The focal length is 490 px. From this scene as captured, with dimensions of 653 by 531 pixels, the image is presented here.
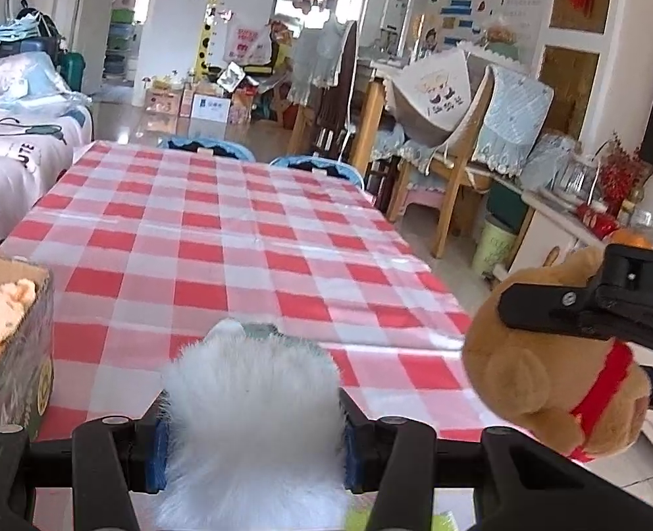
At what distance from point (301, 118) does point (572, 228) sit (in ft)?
5.744

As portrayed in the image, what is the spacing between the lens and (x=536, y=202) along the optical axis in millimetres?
1658

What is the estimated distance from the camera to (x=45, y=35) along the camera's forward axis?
5.472 feet

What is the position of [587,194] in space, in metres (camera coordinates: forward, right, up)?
(1.550, 0.933, 0.253)

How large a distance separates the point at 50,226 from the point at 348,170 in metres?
0.759

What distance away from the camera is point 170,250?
1.812 ft

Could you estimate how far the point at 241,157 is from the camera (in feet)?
3.525

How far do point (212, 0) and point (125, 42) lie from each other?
1.450m

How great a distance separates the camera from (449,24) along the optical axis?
9.457 feet

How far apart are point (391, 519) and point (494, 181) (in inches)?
81.97

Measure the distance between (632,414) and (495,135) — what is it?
184.7 centimetres

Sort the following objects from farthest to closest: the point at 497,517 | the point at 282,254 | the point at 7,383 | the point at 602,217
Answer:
the point at 602,217, the point at 282,254, the point at 7,383, the point at 497,517

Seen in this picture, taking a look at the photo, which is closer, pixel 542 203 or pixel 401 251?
pixel 401 251

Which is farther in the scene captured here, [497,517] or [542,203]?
[542,203]

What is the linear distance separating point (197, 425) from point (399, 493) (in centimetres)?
5.8

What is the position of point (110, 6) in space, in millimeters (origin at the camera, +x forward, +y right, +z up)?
(4005, -2033, 2595)

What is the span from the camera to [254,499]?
106 millimetres

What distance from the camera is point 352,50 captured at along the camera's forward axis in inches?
79.14

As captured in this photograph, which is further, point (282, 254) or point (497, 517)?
point (282, 254)

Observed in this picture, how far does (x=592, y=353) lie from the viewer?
175 millimetres

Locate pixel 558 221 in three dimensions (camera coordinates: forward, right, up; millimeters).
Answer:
(1548, 803, 154)

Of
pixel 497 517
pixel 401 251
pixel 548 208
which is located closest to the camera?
pixel 497 517

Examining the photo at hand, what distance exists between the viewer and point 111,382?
1.076 feet
